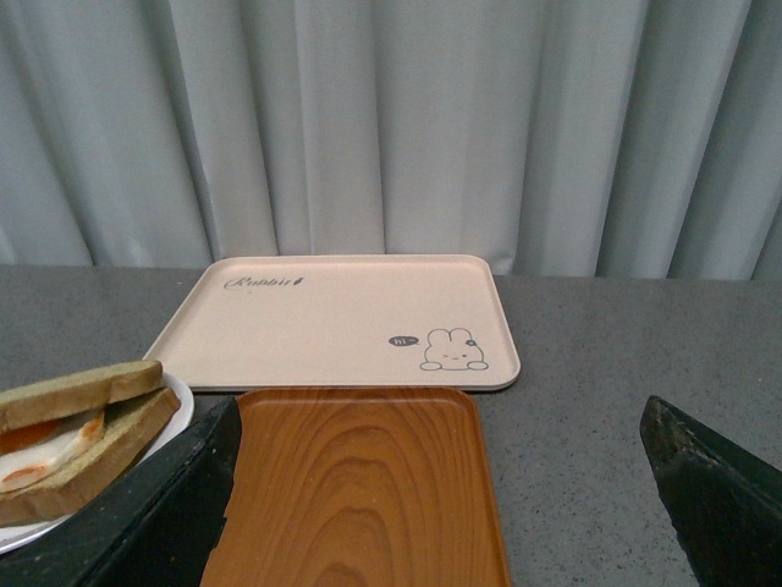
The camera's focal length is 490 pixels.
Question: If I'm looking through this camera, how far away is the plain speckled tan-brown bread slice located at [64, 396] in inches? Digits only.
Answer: 13.5

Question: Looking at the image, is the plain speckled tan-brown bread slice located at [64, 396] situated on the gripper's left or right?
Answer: left

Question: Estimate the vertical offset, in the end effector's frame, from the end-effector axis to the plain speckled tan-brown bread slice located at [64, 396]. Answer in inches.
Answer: down: 6.4

